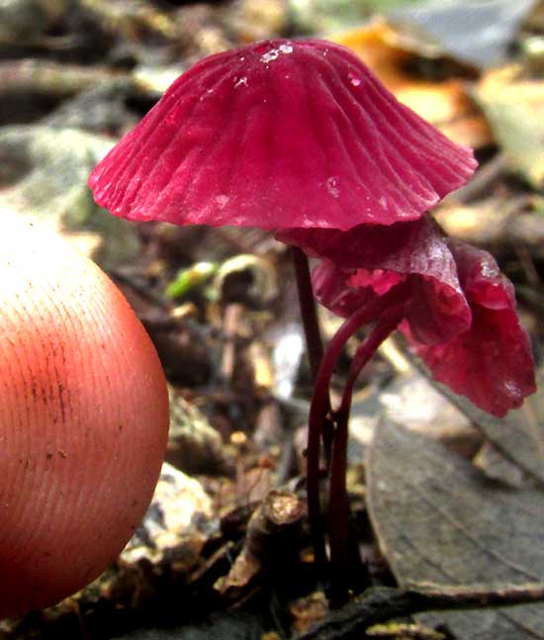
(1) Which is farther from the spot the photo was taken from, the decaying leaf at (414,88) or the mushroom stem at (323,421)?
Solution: The decaying leaf.
